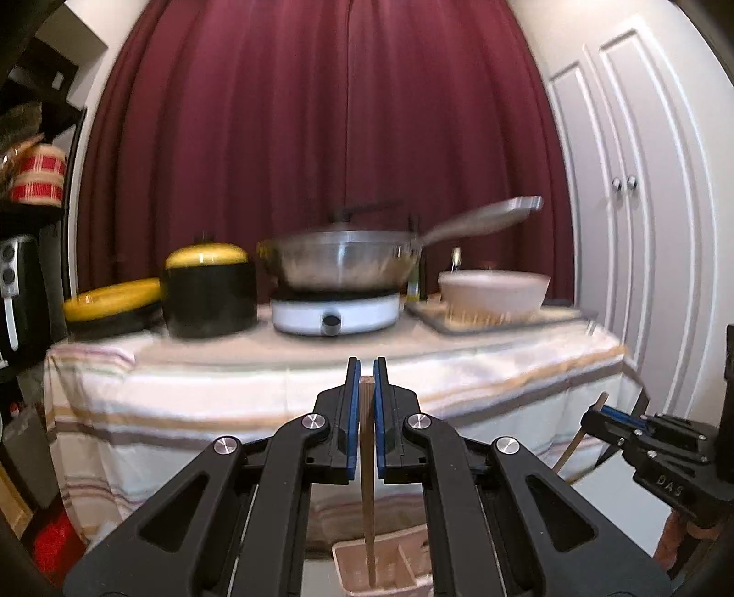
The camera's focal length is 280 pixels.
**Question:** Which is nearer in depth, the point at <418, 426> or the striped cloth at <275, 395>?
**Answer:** point at <418, 426>

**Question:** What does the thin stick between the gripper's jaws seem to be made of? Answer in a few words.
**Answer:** Light brown wood

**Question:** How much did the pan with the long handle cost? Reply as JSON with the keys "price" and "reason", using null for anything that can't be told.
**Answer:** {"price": null, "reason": "The photo doesn't show what the pan cost."}

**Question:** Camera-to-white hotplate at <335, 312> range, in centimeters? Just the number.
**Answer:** 43.5

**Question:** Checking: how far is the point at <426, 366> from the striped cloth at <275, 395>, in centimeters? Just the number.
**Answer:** 22.1

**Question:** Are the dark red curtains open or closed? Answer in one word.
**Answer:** Closed

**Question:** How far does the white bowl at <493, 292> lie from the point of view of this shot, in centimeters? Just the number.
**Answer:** 43.9

